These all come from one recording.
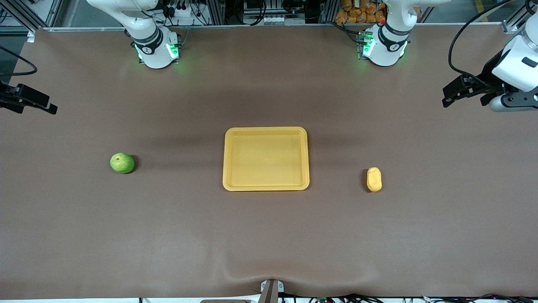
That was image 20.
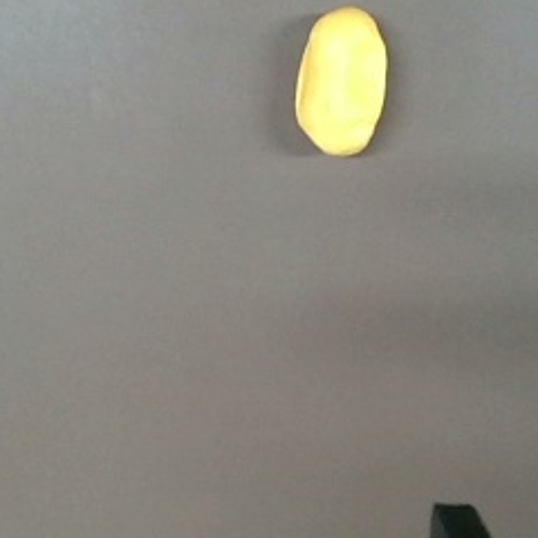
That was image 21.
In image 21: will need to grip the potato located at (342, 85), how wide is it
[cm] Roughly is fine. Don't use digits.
Six centimetres.

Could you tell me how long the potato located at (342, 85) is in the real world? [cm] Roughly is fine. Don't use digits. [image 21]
Nine centimetres.

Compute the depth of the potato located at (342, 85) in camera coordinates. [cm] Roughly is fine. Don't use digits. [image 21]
Fifty-four centimetres.

